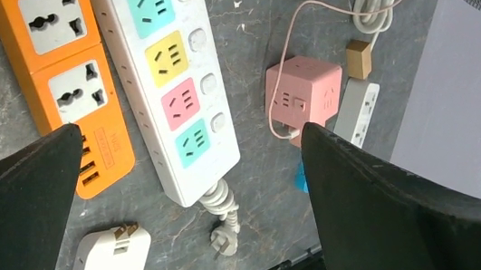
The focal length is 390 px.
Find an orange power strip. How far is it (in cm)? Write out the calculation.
Position in the image: (63, 70)
Edge pixels: (21, 90), (107, 59)
Apparent span = sqrt((107 - 21)^2 + (90 - 59)^2) = 91 px
Physical span ≈ 5.5 cm
Depth = focal length * physical span / apparent span = 390 * 5.5 / 91 = 23.6 cm
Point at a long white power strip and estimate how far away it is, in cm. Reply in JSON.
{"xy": [154, 14], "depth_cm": 27.1}
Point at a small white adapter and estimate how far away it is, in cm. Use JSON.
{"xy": [109, 260], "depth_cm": 32.2}
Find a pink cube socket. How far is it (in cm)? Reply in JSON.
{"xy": [303, 91], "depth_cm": 40.2}
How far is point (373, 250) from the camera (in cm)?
8.8
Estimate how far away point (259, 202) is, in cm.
49.8
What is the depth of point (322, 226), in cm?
12.2
